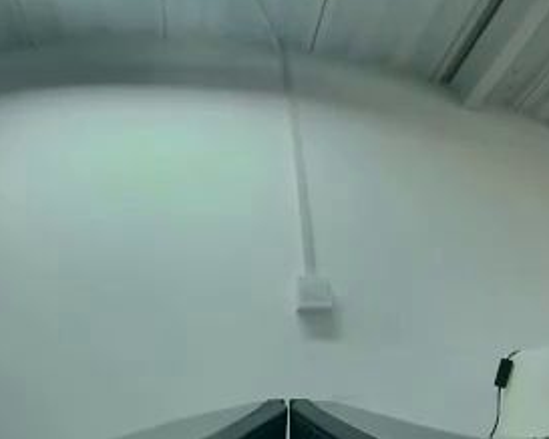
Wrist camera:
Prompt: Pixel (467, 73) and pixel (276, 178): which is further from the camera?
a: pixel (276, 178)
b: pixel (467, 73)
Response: b

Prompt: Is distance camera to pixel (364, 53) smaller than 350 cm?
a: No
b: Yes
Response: b

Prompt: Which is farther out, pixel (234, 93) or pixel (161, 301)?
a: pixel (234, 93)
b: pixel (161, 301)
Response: a

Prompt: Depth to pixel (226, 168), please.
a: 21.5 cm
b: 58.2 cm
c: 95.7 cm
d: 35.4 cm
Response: c

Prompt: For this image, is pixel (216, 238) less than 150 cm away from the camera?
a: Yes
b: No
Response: a

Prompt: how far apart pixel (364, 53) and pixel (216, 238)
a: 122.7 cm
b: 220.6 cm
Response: a

